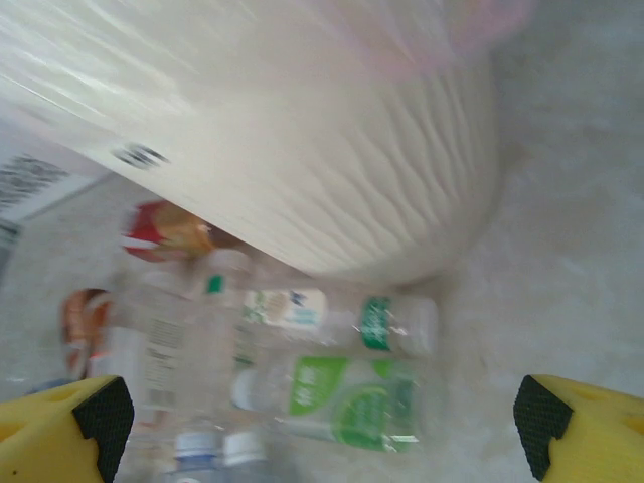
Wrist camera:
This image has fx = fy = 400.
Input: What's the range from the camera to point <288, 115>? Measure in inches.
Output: 5.8 in
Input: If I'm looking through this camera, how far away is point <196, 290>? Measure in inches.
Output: 17.2 in
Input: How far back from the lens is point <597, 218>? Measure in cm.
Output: 28.2 cm
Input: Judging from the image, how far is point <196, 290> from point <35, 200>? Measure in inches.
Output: 20.1 in
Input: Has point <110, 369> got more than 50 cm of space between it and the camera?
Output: no
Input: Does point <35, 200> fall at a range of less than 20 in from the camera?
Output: no
